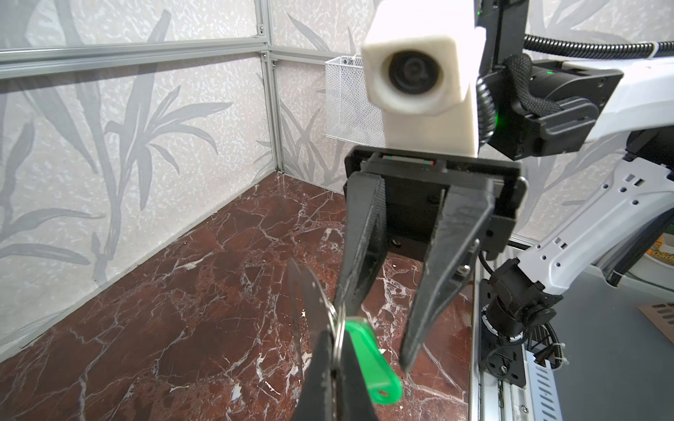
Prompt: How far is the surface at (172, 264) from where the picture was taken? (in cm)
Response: Around 55.5 centimeters.

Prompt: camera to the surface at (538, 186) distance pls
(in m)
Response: About 0.605 meters.

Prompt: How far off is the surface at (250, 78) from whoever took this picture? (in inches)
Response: It's 28.8 inches away.

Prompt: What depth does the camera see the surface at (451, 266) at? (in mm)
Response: I'd estimate 104 millimeters.

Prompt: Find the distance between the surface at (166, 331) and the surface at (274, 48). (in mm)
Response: roughly 735 millimeters

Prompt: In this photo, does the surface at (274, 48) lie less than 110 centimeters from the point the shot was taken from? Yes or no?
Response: yes

